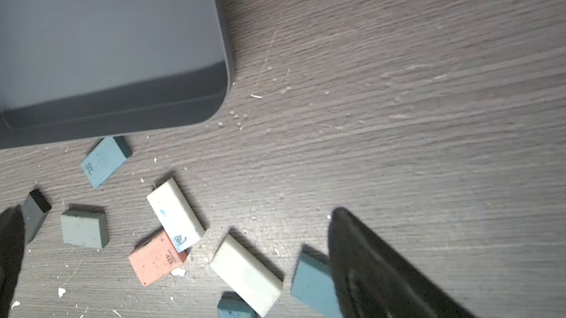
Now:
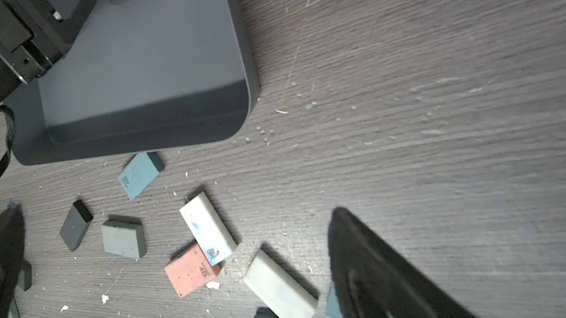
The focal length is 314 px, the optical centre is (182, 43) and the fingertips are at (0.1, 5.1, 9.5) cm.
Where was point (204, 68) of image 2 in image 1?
[179, 50]
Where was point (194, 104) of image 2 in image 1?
[166, 87]
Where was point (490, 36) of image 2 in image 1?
[456, 25]
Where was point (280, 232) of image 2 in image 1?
[249, 216]
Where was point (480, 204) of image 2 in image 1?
[438, 184]
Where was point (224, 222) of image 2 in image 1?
[193, 208]
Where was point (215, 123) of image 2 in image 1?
[189, 107]
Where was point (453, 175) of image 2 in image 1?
[415, 158]
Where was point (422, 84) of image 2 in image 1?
[392, 71]
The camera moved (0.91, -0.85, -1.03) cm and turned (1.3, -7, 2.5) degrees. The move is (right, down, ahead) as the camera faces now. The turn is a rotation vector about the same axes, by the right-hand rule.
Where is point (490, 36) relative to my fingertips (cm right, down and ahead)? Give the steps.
In image 1: (456, 25)
Lens distortion: small
With the camera's turn undone = (456, 25) rotated by (-1.3, 7, -2.5) degrees = (530, 16)
Parallax in x = 530 - 490 = 40 px
Pixels from centre = 530 - 182 = 348 px
Depth = (focal length · move right - pixels from centre · move ahead) / parallax = (314 · 0.91 - 348 · (-1.03)) / 40 = (285.74 - (-358.44)) / 40 = 644.18 / 40 = 16.1 cm
Right of the camera = (x - centre x) · depth / focal length = (490 - 182) · 16.1 / 314 = 15.8 cm
Down from the camera = (y - centre y) · depth / focal length = (36 - 43) · 16.1 / 314 = -0.4 cm
From the fingertips = (right, down, depth) - fingertips = (15.8, -0.4, 16.1) - (0.1, 5.1, 9.5) = (15.7, -5.5, 6.6) cm
Is that point where the fingertips would close? no
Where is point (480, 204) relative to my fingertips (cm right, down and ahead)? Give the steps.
In image 1: (438, 184)
Lens distortion: small
With the camera's turn undone = (438, 184) rotated by (-1.3, 7, -2.5) degrees = (520, 197)
Parallax in x = 520 - 480 = 40 px
Pixels from centre = 520 - 182 = 338 px
Depth = (focal length · move right - pixels from centre · move ahead) / parallax = (314 · 0.91 - 338 · (-1.03)) / 40 = (285.74 - (-348.14)) / 40 = 633.88 / 40 = 15.8 cm
Right of the camera ≈ 15.1 cm
Down from the camera ≈ 7.6 cm
From the fingertips = (right, down, depth) - fingertips = (15.1, 7.6, 15.8) - (0.1, 5.1, 9.5) = (15.0, 2.5, 6.3) cm
Is that point where the fingertips would close? no
